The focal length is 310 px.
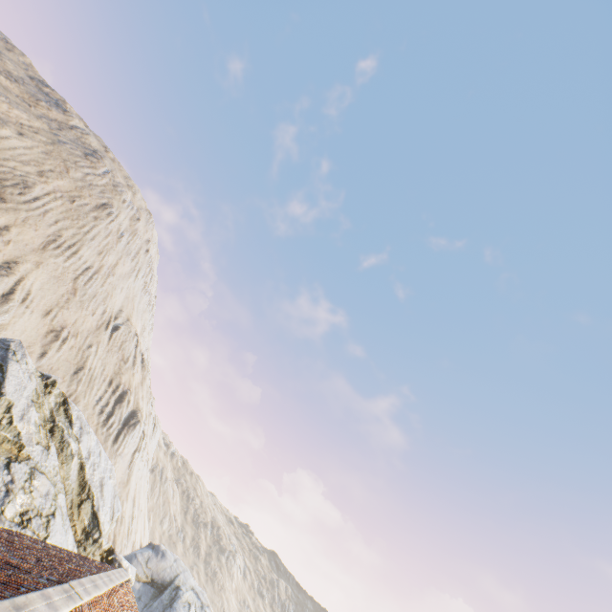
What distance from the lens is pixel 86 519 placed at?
1565 cm

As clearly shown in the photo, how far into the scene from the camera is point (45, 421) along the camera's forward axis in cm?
1542

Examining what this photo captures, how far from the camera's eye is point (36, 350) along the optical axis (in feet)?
104

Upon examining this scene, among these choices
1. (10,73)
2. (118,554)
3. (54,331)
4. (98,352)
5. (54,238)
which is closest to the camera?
(118,554)

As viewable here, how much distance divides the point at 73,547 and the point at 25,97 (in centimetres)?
6746

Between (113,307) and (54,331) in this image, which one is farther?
(113,307)

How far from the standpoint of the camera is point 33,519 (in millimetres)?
11961

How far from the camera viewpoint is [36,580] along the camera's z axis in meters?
5.12

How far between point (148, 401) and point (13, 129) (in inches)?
1702

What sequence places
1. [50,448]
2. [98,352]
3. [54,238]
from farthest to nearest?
[98,352], [54,238], [50,448]

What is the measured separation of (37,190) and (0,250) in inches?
511

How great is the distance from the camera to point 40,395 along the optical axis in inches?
617

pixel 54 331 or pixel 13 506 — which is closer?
pixel 13 506

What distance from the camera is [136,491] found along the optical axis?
4116 centimetres

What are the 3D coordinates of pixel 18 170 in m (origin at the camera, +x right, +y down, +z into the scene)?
(-34.83, -16.40, 37.09)

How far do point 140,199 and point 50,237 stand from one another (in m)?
41.3

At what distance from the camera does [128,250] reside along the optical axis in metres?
61.1

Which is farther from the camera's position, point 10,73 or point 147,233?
point 147,233

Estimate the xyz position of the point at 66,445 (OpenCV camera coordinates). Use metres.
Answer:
(-12.34, 7.16, 15.76)

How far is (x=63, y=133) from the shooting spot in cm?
5391

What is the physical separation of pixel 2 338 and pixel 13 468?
21.3ft

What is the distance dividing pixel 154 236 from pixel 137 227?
42.3 ft

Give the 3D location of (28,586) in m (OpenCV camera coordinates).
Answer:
(-4.16, 4.20, 4.58)
